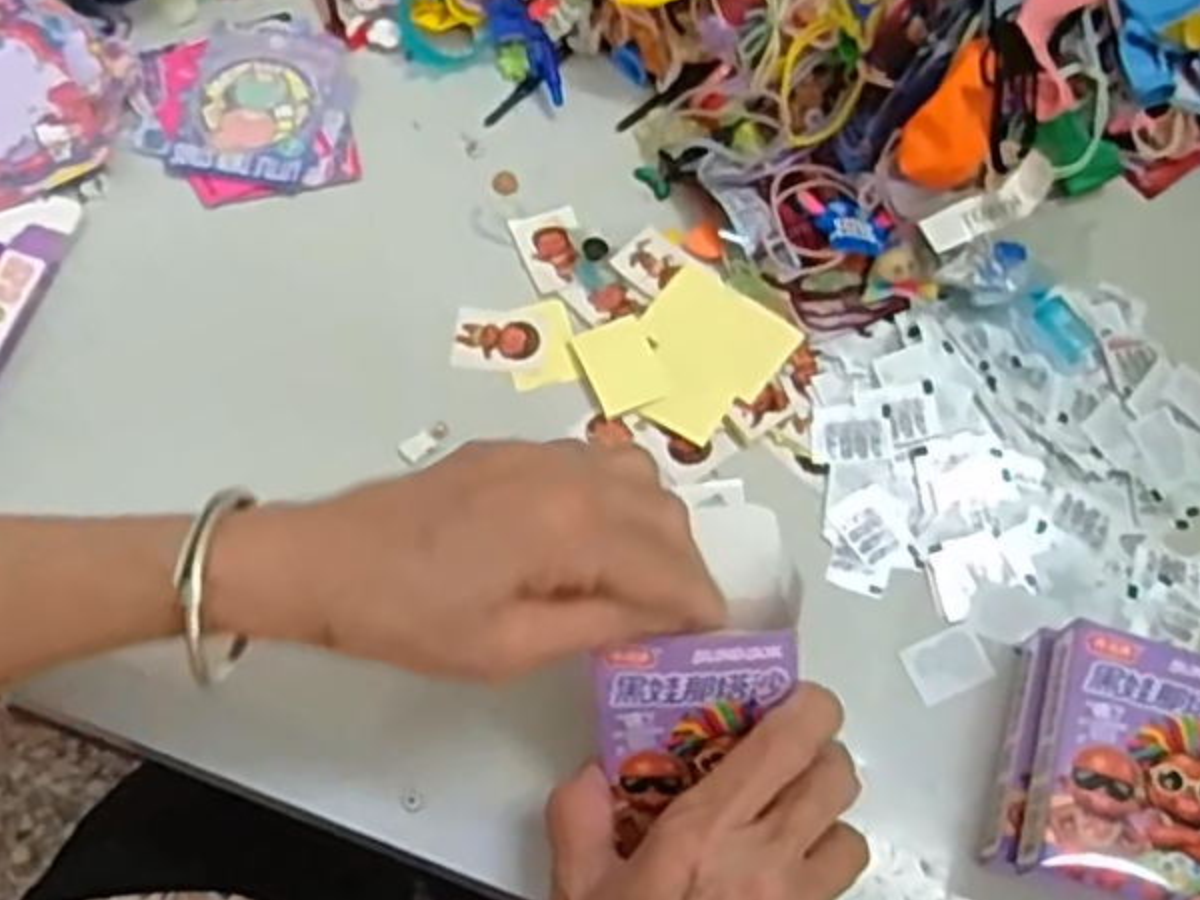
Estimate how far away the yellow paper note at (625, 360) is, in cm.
47.0
